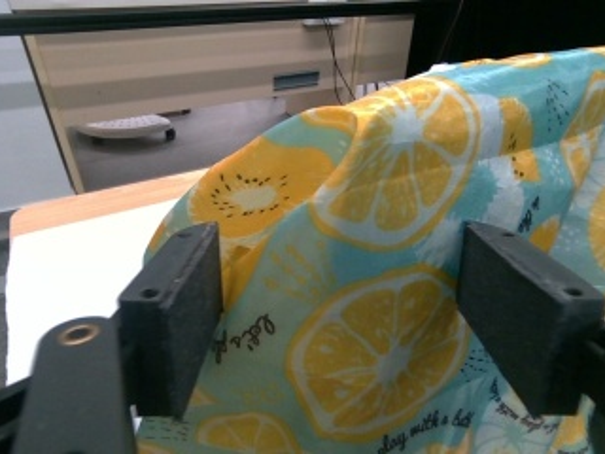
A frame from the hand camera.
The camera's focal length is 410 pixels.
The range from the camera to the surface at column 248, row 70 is 61.0 in.
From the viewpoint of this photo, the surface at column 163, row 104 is 57.8 in away.
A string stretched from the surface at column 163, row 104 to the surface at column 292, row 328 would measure 60.4 in.
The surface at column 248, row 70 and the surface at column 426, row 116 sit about 61.7 in from each other.
